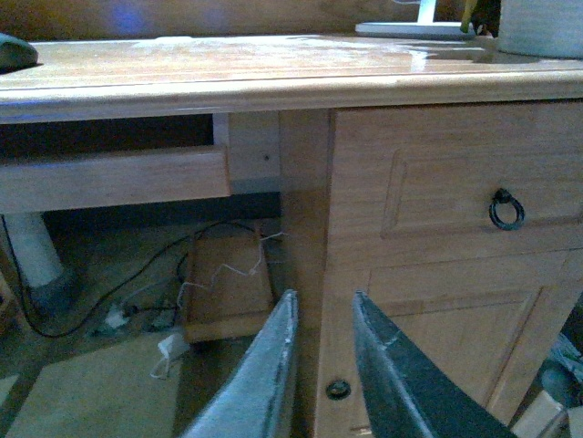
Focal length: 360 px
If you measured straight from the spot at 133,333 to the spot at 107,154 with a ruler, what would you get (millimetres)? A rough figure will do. About 1000 millimetres.
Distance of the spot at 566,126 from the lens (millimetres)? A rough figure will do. About 371 millimetres.
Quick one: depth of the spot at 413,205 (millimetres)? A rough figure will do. About 399 millimetres.
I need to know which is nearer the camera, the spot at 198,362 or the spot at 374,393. The spot at 374,393.
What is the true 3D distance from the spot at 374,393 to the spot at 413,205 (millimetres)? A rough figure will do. About 343 millimetres.
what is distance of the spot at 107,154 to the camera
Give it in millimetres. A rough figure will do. About 325 millimetres.
